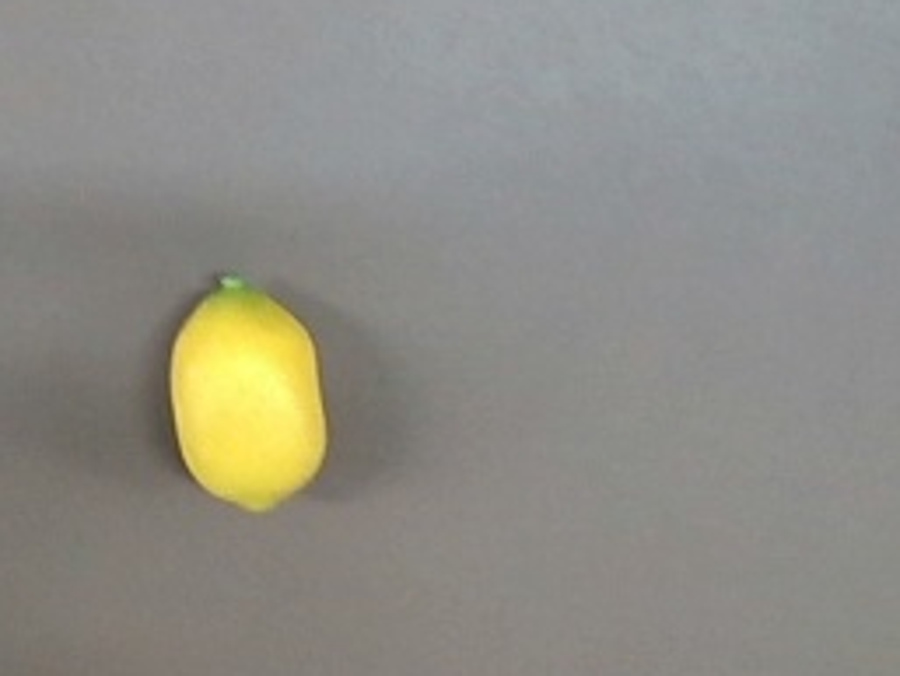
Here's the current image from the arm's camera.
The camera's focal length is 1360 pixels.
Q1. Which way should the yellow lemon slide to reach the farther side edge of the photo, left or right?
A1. right

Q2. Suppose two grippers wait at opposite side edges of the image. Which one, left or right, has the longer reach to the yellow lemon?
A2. right

